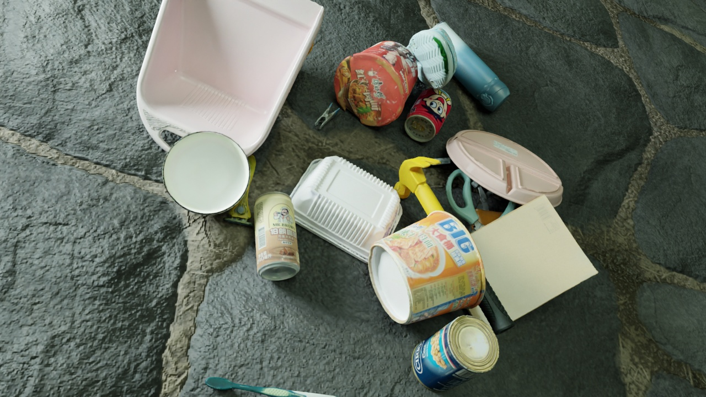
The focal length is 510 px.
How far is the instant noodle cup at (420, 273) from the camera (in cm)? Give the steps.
Opposite edges: (377, 297), (477, 248)
Actual span parallel to the image plane: about 15.9 cm
Span in pixels = sqrt((477 - 377)^2 + (297 - 248)^2) = 111 px
Depth = focal length * actual span / span in pixels = 510 * 15.9 / 111 = 73.1 cm
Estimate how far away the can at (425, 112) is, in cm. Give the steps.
Opposite edges: (442, 89), (414, 140)
Actual span parallel to the image plane: about 11.0 cm
Span in pixels = sqrt((442 - 414)^2 + (140 - 89)^2) = 58 px
Depth = focal length * actual span / span in pixels = 510 * 11.0 / 58 = 96.7 cm
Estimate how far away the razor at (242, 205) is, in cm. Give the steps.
Opposite edges: (248, 156), (245, 226)
Actual span parallel to the image plane: about 10.5 cm
Span in pixels = sqrt((248 - 245)^2 + (226 - 156)^2) = 70 px
Depth = focal length * actual span / span in pixels = 510 * 10.5 / 70 = 76.5 cm
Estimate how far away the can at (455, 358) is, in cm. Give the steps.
Opposite edges: (413, 373), (494, 332)
Actual span parallel to the image plane: about 12.2 cm
Span in pixels = sqrt((494 - 413)^2 + (373 - 332)^2) = 91 px
Depth = focal length * actual span / span in pixels = 510 * 12.2 / 91 = 68.4 cm
